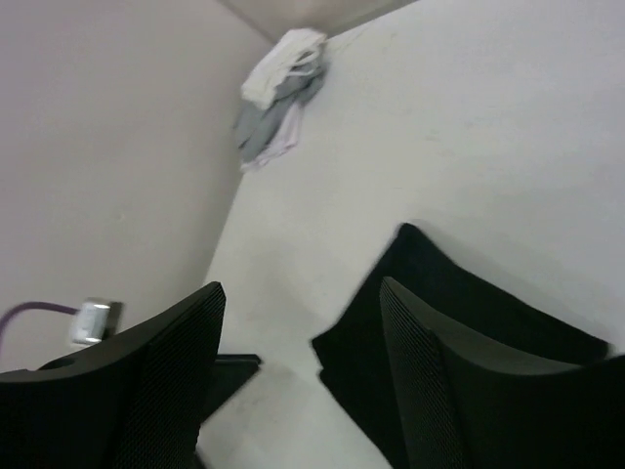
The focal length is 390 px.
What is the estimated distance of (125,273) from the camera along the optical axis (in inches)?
28.03

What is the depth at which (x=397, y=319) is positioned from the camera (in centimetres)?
12.1

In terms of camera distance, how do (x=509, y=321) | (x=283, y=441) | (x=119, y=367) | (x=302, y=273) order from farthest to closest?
1. (x=302, y=273)
2. (x=283, y=441)
3. (x=509, y=321)
4. (x=119, y=367)

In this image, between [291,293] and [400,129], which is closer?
[400,129]

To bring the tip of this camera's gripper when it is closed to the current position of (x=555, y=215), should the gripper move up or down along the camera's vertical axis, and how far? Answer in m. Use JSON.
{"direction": "up", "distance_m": 0.037}

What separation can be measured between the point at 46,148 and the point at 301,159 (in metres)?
0.41

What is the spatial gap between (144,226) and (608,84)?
2.309 ft

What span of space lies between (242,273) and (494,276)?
411 mm

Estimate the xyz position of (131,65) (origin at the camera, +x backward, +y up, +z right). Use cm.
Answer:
(-67.3, 30.5, -32.4)

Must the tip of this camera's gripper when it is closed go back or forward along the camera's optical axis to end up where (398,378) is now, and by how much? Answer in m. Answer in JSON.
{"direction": "back", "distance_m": 0.028}

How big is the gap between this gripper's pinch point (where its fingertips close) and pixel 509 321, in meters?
0.22

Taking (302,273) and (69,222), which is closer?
(302,273)

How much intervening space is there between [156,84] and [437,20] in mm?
499

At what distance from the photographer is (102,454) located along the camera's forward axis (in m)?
0.07

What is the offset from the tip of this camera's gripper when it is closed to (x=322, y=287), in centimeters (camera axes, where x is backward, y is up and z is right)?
(-32.7, -4.2, 1.5)

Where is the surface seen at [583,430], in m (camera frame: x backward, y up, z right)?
(-0.042, -0.021, 0.030)

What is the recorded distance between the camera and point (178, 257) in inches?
30.28

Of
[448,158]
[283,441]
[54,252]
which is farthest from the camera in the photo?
[54,252]

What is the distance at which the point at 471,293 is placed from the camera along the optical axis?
0.33 metres

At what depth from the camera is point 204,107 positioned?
76.3 centimetres

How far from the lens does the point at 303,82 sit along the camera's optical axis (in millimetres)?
622

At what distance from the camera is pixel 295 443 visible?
42.7 centimetres

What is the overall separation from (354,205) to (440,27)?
0.24m

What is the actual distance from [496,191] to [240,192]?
1.624 ft

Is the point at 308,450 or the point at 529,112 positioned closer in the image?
the point at 529,112

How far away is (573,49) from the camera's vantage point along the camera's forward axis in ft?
1.09

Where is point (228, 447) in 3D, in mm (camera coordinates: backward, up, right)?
(-514, -282, -116)
